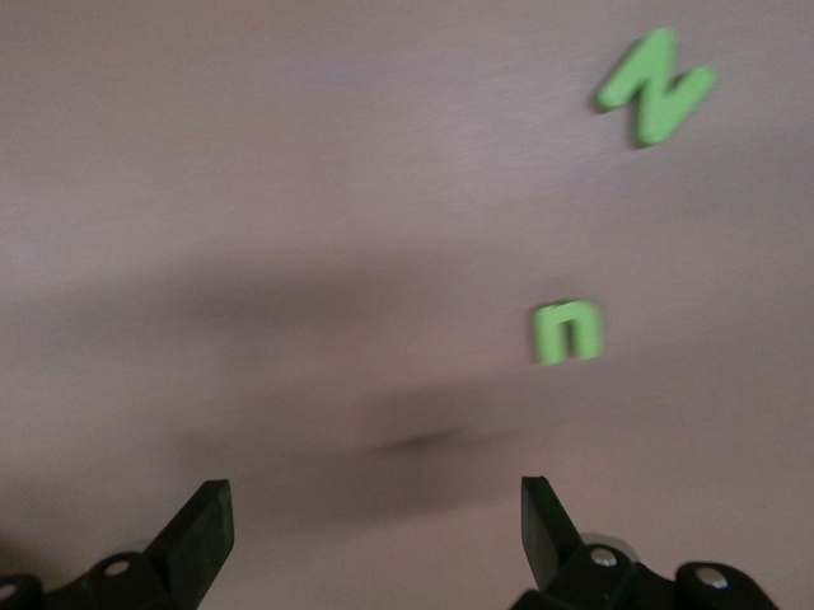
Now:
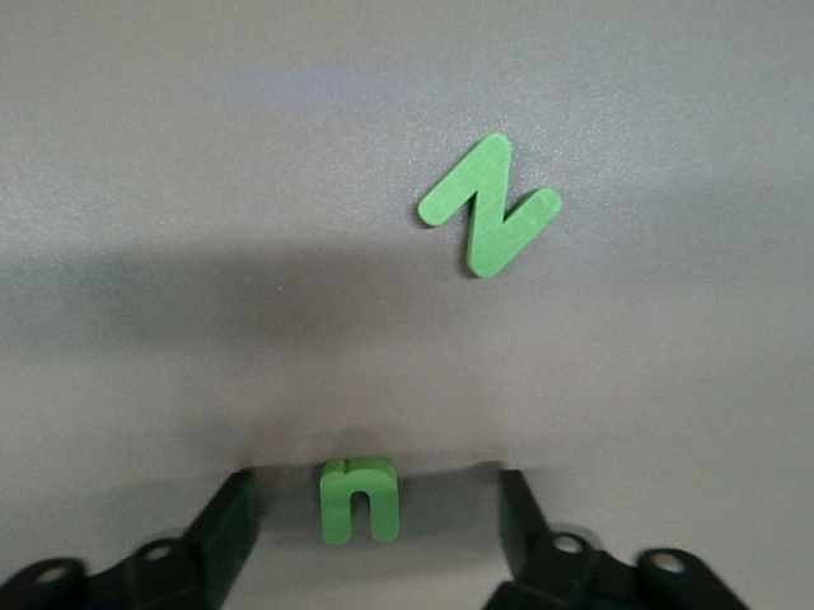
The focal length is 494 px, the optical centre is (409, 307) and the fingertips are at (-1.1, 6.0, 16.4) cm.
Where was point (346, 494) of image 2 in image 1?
[558, 323]
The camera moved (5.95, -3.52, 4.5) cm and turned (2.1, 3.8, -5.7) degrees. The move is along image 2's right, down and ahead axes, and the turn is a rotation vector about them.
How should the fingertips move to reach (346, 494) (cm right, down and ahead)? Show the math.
In image 1: (558, 323)
Lens distortion: small
Corrected for the turn = (558, 323) rotated by (-2.1, -3.8, 5.7) degrees = (520, 354)
Parallax in x = 520 - 346 = 174 px
Pixels from centre = 520 - 409 = 111 px
Depth = (focal length × move right - pixels from centre × move ahead) / parallax = (494 × 5.95 - 111 × 4.5) / 174 = (2939.3 - 499.5) / 174 = 2439.8 / 174 = 14.0 cm
Right of the camera = (x - centre x) × depth / focal length = (346 - 409) × 14.0 / 494 = -1.8 cm
Down from the camera = (y - centre y) × depth / focal length = (494 - 307) × 14.0 / 494 = 5.3 cm
From the fingertips = (right, down, depth) - fingertips = (-1.8, 5.3, 14.0) - (-1.1, 6.0, 16.4) = (-0.7, -0.7, -2.4) cm
Would the fingertips close on that exact spot? yes
